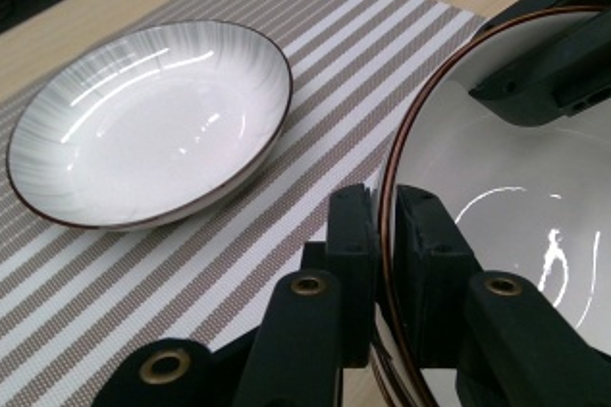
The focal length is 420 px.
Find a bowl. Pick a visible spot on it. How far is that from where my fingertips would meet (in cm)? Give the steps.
Where the fingertips would meet: at (380, 228), depth ≈ 11.4 cm
Bowl: at (147, 128), depth ≈ 29.1 cm
Forward = object depth - fingertip depth = 29.1 - 11.4 = 17.7 cm
Right of the fingertips ≈ -14.7 cm
Down from the fingertips ≈ -5.8 cm
Total distance = √(forward² + right² + down²) = √(17.7² + (-14.7)² + (-5.8)²) = 23.7 cm
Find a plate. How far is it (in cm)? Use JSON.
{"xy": [598, 201], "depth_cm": 14.7}
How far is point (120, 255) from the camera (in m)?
0.241
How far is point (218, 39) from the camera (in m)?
0.315
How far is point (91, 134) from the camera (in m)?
0.291
